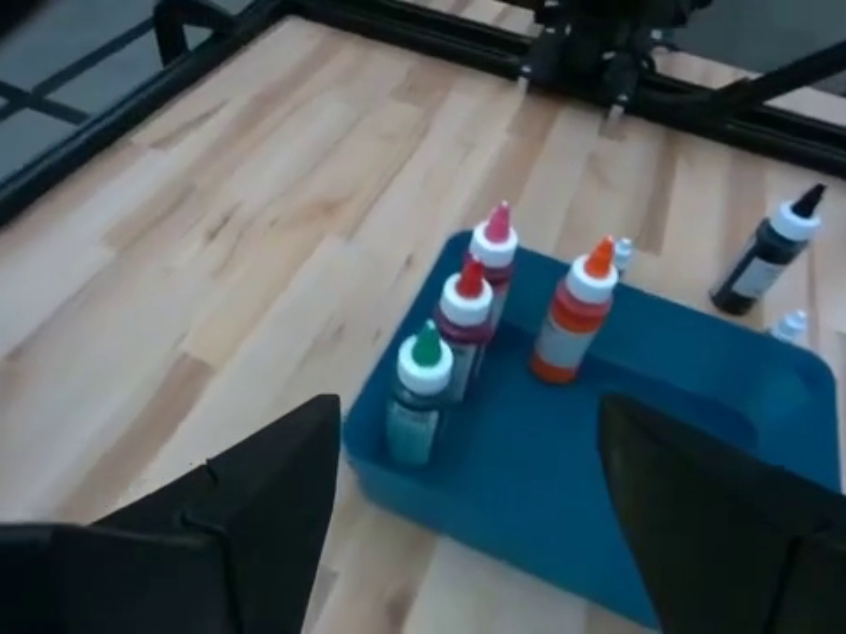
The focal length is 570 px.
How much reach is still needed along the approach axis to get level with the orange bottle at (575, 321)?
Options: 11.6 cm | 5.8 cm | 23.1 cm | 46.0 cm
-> 23.1 cm
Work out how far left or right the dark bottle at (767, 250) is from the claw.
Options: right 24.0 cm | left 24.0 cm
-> right 24.0 cm
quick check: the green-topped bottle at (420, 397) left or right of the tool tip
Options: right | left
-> left
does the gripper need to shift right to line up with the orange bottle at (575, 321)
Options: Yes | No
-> Yes
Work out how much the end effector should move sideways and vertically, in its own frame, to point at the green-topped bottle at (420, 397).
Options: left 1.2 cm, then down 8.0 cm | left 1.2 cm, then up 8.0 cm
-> left 1.2 cm, then down 8.0 cm
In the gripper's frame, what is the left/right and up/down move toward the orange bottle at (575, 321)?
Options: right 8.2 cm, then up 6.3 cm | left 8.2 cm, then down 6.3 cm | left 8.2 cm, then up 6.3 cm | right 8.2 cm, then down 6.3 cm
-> right 8.2 cm, then down 6.3 cm
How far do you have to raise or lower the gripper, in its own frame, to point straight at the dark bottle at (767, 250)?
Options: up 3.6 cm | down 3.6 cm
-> down 3.6 cm
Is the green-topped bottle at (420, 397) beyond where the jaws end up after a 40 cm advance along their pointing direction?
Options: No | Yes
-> No
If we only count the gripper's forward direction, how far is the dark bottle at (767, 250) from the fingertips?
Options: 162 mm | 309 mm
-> 309 mm
